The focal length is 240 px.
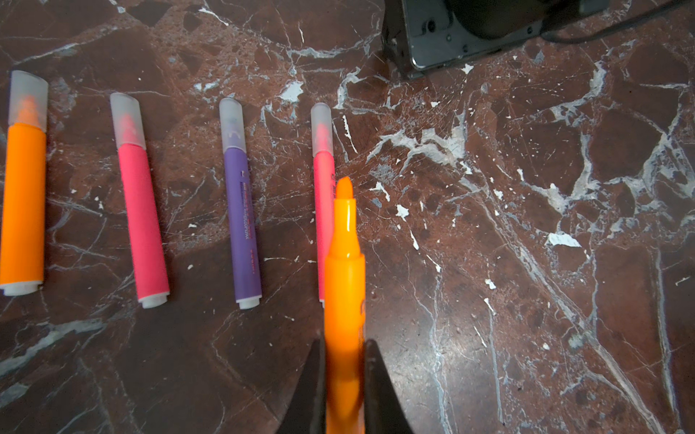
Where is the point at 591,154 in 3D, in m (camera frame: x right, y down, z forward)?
(0.217, -0.051, 0.215)

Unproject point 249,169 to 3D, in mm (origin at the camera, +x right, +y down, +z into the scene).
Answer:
(-71, -32, 179)

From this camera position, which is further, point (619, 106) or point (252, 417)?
point (619, 106)

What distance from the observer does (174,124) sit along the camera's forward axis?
0.587ft

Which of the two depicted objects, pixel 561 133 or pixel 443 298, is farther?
pixel 561 133

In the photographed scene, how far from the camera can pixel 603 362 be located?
0.18 m

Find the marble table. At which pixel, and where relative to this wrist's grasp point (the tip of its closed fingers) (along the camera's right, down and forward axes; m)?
[489,225], offset (0.111, -0.044, 0.095)

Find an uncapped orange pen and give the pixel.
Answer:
(344, 271)

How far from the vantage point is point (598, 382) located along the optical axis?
0.570 feet

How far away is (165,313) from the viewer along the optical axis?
0.504 feet

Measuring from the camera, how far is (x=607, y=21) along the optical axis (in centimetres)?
25.0

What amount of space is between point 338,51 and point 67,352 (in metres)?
0.27

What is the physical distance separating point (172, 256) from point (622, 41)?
1.474ft

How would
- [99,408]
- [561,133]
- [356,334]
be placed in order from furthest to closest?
[561,133] > [99,408] > [356,334]

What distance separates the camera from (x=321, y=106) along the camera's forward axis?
7.15 inches

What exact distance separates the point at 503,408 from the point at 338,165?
194 millimetres

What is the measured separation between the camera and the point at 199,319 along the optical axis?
155 millimetres

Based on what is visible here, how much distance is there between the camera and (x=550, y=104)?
0.22 metres

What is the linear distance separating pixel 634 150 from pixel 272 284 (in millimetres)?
332
